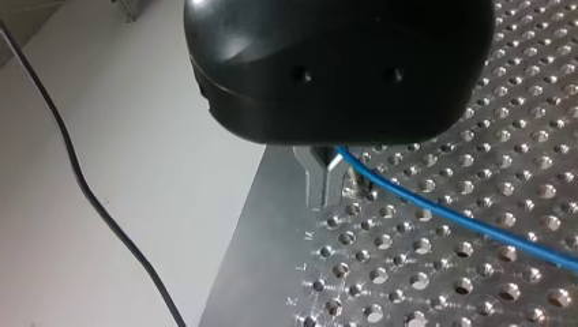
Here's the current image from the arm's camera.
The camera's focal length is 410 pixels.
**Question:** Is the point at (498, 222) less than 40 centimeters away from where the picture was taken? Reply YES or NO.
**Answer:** YES

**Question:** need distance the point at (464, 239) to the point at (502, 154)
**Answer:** Roughly 6.2 centimeters.

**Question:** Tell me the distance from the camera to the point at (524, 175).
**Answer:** Its depth is about 23.2 centimeters.

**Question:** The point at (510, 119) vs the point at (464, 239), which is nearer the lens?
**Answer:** The point at (464, 239) sits closer.

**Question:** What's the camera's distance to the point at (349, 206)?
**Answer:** Somewhere near 24.9 centimeters.

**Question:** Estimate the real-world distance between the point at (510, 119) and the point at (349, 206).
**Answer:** About 11.3 centimeters apart.

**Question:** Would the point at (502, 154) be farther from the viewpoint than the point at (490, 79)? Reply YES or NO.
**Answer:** NO

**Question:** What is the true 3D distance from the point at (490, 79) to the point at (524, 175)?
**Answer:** About 8.2 centimeters.

